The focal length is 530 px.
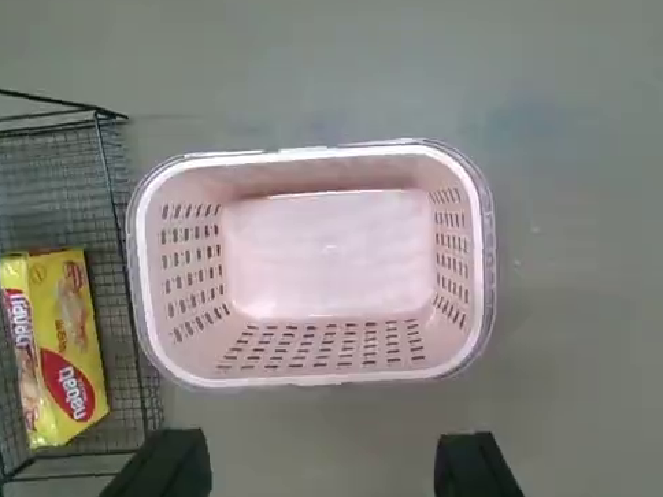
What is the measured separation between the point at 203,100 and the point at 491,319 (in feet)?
1.297

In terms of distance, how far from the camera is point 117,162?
0.622m

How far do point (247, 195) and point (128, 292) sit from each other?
7.23 inches

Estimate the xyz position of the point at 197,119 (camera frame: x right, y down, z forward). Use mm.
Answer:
(-148, -143, 609)

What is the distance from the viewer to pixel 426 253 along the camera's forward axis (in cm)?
59.0

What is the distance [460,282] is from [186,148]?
1.126 feet

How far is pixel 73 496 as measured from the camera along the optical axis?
65.5 cm

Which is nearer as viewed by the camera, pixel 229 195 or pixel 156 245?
pixel 156 245

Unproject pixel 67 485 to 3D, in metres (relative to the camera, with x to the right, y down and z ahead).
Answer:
(-0.325, 0.293, 0.654)

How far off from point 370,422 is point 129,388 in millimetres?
292

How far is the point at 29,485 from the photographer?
2.160 ft

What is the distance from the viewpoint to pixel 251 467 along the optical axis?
634mm

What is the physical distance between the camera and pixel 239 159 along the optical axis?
44.1 cm

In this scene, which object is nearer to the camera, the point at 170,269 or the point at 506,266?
the point at 170,269

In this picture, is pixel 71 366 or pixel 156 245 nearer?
pixel 156 245

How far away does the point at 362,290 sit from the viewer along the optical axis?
1.970 feet

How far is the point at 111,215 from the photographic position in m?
0.627

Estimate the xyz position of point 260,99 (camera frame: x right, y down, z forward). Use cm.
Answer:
(-7.7, -16.5, 60.0)

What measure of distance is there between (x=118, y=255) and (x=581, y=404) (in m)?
0.567

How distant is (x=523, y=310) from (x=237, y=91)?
40.5 centimetres

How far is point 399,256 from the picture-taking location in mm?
594
